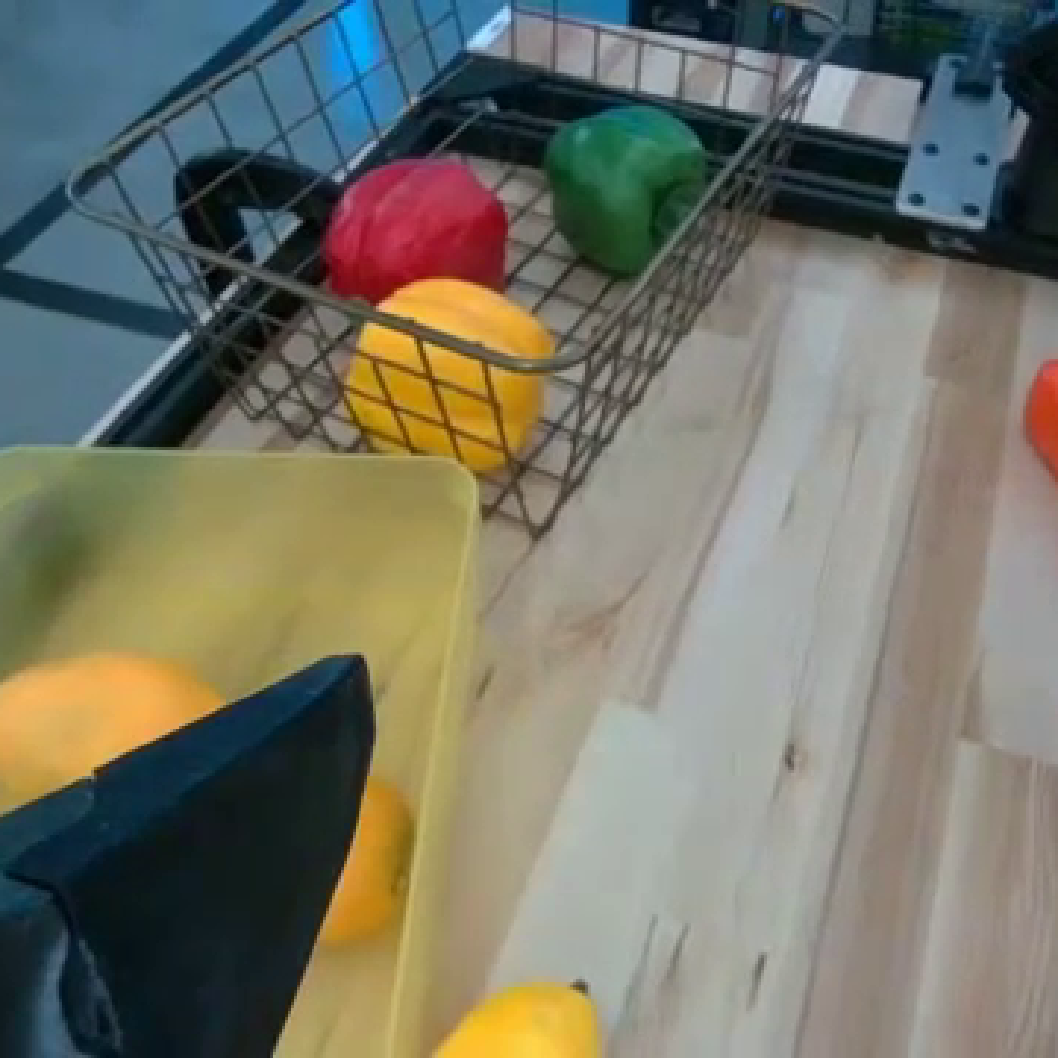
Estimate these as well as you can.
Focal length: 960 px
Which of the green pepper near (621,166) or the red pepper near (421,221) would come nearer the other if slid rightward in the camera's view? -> The red pepper.
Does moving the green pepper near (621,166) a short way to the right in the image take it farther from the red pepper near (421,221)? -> Yes.
